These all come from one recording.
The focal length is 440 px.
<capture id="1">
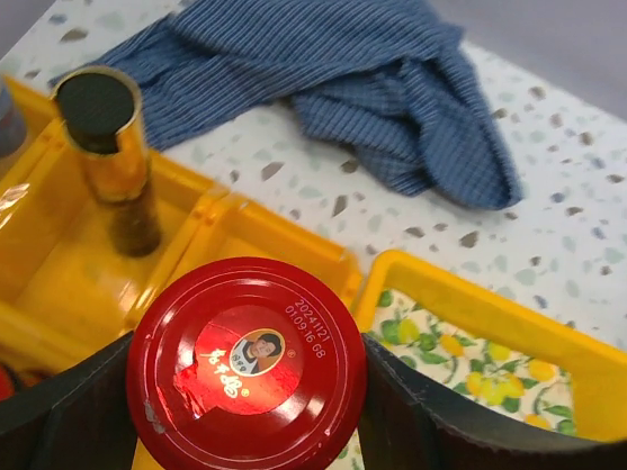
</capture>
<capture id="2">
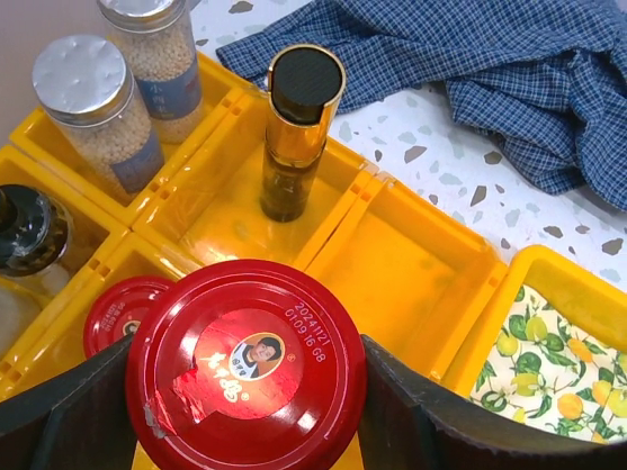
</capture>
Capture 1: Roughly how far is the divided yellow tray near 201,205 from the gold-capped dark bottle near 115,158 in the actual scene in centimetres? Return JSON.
{"estimate_cm": 8.9}
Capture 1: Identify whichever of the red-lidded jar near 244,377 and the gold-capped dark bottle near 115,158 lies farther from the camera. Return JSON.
{"estimate": "gold-capped dark bottle"}
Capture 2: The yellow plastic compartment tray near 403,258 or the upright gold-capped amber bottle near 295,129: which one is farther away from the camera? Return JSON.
{"estimate": "yellow plastic compartment tray"}
